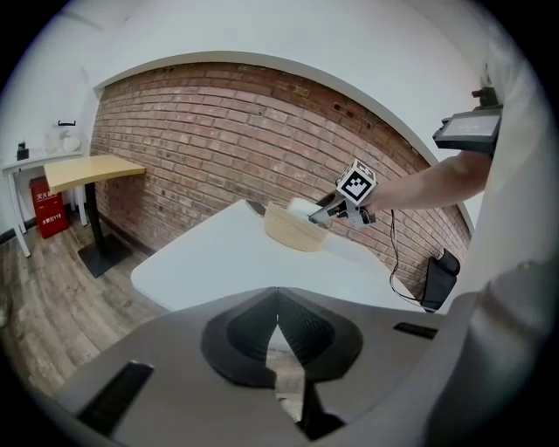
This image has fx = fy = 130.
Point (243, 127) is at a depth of 56.6 cm.
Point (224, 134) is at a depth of 57.9 cm.
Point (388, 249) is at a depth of 77.1 cm.
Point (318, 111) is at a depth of 52.8 cm.
